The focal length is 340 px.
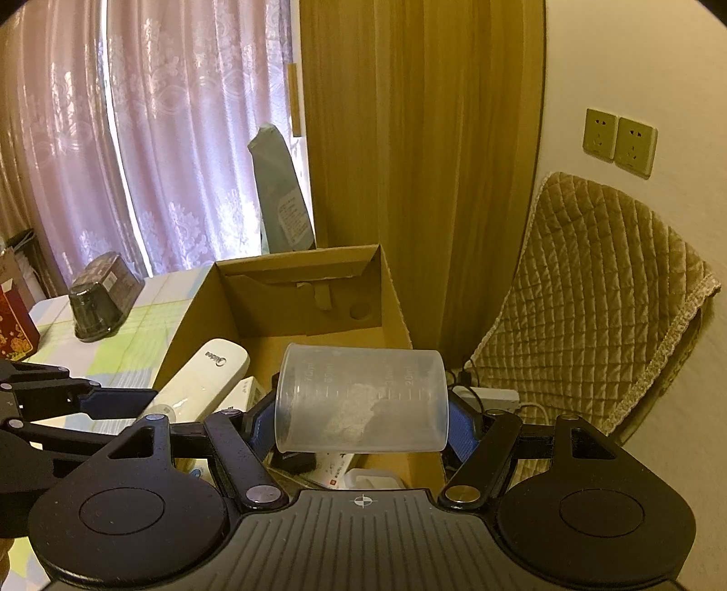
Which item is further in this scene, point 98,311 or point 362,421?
point 98,311

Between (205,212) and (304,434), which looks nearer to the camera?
(304,434)

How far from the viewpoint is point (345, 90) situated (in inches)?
19.61

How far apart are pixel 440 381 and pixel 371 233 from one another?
58.8 cm

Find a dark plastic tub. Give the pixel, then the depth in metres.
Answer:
(102, 296), 0.467 metres

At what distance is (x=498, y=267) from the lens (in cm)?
81.0

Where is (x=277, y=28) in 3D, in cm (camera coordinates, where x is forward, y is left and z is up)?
(91.9, 32.9, 108.6)

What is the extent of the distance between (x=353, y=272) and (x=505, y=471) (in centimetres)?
35.6

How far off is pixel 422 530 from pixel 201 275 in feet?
2.194

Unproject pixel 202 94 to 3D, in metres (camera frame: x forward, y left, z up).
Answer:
(1.044, 0.647, 0.884)

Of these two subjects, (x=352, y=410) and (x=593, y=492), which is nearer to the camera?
(x=593, y=492)

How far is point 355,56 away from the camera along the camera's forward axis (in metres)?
0.460

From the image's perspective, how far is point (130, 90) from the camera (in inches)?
36.38

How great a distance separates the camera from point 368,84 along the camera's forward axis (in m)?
0.497

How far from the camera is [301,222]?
1.627 ft

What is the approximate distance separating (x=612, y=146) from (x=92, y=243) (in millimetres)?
1936

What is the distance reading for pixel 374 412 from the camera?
0.118 meters

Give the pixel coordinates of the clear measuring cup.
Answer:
(361, 400)

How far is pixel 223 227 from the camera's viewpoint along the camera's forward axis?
4.651ft
